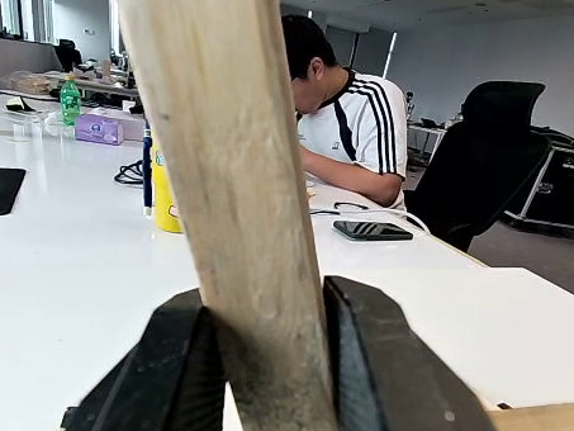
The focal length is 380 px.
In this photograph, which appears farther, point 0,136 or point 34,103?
point 34,103

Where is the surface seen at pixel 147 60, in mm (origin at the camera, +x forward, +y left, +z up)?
(66, 23, 25)

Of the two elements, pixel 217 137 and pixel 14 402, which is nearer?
pixel 217 137

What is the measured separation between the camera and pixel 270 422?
0.076 metres

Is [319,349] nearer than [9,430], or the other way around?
[319,349]

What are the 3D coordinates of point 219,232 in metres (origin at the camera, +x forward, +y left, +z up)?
(0.070, 0.012, -0.003)

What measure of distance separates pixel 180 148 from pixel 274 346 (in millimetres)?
40

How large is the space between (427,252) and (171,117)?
1.817ft

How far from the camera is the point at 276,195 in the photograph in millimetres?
68

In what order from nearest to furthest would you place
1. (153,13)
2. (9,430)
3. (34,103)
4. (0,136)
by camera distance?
(153,13) < (9,430) < (0,136) < (34,103)

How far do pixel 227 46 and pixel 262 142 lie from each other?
1.6 cm

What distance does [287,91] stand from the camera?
68mm

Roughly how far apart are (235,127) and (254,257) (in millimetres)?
23

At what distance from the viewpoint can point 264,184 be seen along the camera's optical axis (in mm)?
68

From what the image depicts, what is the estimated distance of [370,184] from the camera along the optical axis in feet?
3.069

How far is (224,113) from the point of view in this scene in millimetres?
67

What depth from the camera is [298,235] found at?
69mm

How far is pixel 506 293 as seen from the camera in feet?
1.574

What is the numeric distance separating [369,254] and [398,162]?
537 millimetres

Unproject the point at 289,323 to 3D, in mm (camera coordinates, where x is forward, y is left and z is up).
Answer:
(71, -1, -21)

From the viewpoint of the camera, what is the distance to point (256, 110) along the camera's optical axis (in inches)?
2.63

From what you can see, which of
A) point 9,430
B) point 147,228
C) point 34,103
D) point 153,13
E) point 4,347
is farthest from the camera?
point 34,103

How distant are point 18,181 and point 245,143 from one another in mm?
593
